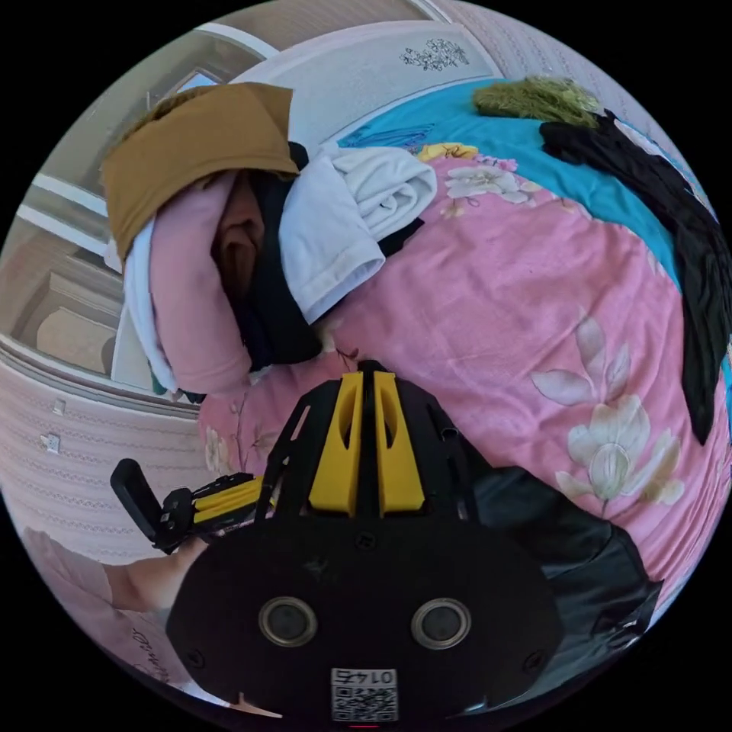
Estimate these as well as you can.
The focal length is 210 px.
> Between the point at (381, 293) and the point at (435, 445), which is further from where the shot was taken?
point at (381, 293)
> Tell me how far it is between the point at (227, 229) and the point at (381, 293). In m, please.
0.148
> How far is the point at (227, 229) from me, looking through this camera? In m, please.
0.120
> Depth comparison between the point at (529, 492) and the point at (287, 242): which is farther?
point at (287, 242)
